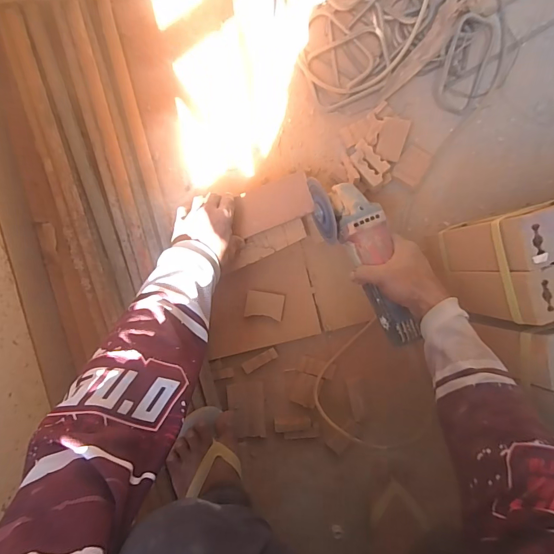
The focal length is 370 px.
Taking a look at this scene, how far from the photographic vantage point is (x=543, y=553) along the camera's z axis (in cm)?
27.8

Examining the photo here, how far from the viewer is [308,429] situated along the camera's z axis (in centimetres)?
62.8

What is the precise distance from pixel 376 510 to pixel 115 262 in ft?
1.948

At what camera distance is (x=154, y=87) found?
61.9cm

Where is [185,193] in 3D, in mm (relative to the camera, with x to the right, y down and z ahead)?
(-150, -133, 614)

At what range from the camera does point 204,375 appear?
603 millimetres

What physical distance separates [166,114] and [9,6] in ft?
0.812

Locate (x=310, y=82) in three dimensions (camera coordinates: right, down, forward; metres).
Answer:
(0.053, -0.311, 0.632)

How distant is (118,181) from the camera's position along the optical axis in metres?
0.576

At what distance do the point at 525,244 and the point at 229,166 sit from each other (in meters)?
0.436

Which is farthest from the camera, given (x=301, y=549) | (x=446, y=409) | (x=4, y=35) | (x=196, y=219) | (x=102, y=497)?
(x=301, y=549)

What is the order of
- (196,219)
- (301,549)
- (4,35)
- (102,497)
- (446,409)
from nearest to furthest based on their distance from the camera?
(102,497), (446,409), (196,219), (4,35), (301,549)

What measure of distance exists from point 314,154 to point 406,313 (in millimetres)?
308

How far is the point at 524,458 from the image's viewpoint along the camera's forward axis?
341 millimetres

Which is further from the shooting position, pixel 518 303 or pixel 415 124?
pixel 415 124

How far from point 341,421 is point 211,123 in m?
0.543

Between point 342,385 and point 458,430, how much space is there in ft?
0.807

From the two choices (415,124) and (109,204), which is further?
(415,124)

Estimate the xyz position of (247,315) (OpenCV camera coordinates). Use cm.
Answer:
(-5.2, 6.7, 62.1)

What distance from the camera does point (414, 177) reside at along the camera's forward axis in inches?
24.96

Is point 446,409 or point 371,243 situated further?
point 371,243

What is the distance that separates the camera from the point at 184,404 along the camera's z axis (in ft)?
1.067

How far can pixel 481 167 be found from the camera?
25.99 inches
